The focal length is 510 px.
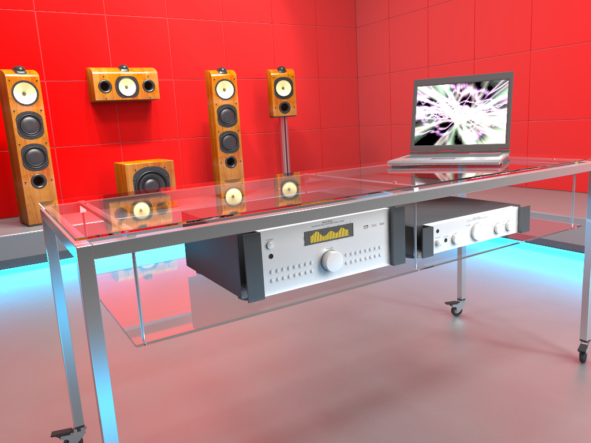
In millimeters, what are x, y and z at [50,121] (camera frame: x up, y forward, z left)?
(767, 3921, 1877)

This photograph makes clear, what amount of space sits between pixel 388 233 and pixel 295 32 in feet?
13.6

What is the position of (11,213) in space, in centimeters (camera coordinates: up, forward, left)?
(6, 387, 215)

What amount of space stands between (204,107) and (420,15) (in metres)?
2.08

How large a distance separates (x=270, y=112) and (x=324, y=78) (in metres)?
1.00

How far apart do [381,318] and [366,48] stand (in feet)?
12.2

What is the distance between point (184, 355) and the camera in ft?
6.41

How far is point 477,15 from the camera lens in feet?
13.3

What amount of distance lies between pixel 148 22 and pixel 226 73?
2.66 ft

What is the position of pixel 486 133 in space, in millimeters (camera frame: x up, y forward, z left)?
(300, 1744, -652)

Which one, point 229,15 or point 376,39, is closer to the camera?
point 229,15

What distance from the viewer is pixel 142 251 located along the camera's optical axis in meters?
3.63

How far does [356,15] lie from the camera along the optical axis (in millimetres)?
5249

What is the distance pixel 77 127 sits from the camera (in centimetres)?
403

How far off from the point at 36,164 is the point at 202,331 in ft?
6.64

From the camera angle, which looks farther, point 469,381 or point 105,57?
point 105,57

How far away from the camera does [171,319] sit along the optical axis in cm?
102

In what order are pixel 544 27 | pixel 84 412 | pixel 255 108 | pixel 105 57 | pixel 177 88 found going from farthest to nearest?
1. pixel 255 108
2. pixel 177 88
3. pixel 105 57
4. pixel 544 27
5. pixel 84 412

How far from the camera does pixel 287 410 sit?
5.06 feet

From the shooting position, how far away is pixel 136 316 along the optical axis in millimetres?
1048

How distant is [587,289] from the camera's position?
1683 mm

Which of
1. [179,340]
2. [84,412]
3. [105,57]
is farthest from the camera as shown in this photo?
[105,57]

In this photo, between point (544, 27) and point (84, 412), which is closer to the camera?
point (84, 412)
